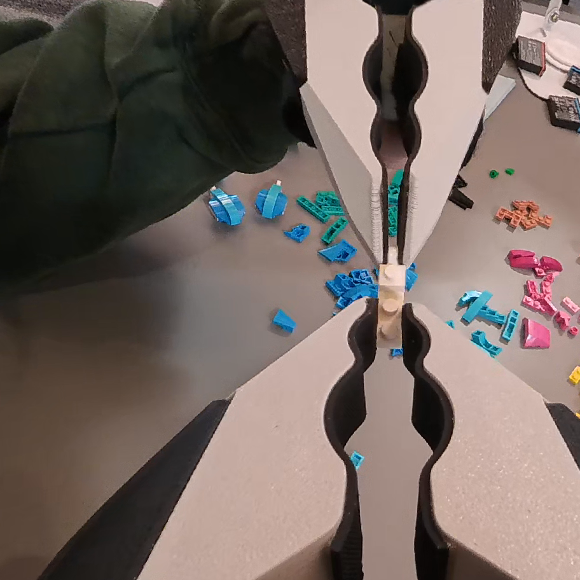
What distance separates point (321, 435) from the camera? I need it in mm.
~86 millimeters

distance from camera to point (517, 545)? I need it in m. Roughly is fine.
~0.06 meters

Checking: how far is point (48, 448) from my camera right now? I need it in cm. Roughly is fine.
~32 centimeters

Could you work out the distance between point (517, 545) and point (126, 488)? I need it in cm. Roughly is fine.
~6 centimeters

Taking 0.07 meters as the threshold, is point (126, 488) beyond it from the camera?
yep

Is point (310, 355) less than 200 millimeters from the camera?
yep

